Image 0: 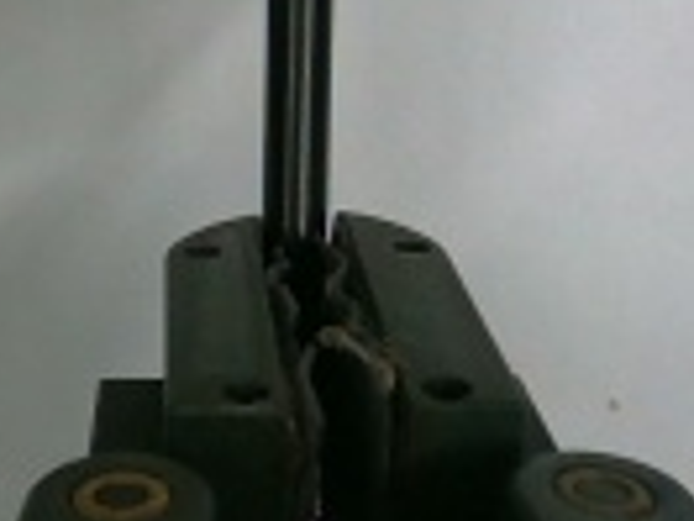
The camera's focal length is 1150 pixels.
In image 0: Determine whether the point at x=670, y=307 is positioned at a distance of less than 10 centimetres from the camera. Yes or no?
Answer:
no
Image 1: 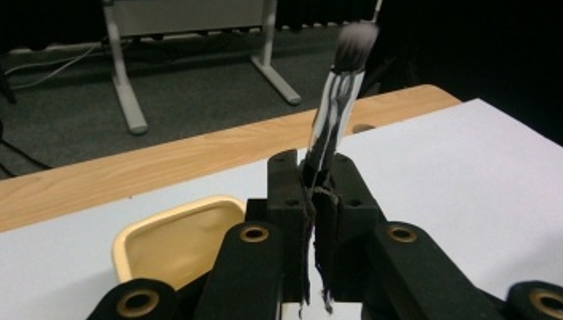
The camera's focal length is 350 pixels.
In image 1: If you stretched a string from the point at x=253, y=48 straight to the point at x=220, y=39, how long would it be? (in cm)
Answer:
about 22.8 centimetres
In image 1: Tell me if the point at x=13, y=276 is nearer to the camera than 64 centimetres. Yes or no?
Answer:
yes
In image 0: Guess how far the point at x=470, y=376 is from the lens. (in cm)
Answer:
about 8.2 centimetres
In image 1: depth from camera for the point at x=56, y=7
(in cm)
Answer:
about 170.6 centimetres
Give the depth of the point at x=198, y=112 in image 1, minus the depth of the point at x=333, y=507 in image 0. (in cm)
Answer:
148.0 centimetres
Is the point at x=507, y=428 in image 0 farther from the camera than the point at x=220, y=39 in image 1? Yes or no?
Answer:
no
